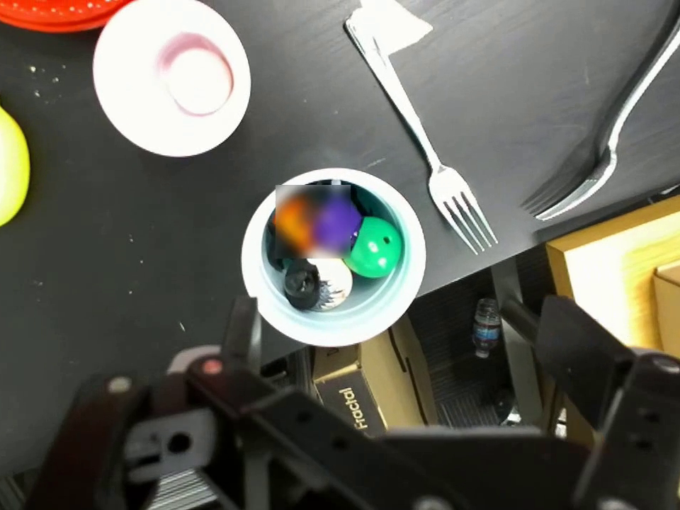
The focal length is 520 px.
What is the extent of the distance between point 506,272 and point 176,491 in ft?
2.81

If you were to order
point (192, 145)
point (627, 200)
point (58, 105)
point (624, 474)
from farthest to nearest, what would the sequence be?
point (627, 200), point (58, 105), point (192, 145), point (624, 474)

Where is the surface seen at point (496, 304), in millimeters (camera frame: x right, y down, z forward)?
(349, 111, 1198)

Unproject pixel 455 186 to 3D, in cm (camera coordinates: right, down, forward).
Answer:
(8.4, -5.1, 39.2)

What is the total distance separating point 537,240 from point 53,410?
1.335 ft

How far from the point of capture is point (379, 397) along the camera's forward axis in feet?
1.75

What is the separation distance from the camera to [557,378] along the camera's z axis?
6.04 inches

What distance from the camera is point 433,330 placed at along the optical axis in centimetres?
125.4

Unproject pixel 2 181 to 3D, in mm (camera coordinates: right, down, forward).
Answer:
(-225, -49, 330)

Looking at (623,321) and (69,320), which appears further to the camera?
(623,321)

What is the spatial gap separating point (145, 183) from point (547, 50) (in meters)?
0.30

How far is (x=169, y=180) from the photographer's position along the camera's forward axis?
0.37 meters

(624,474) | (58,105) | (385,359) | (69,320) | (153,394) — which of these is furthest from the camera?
(385,359)

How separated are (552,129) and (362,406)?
300 mm

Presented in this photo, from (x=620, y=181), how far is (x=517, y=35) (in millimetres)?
137

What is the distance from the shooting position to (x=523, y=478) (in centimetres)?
8.8

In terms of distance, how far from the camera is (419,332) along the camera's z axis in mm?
1252

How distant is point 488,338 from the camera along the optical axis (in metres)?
1.21

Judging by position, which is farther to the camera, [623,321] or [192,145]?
[623,321]

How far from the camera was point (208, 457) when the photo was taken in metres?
0.11

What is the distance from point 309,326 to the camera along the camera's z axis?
0.29 metres

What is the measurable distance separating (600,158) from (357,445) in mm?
383
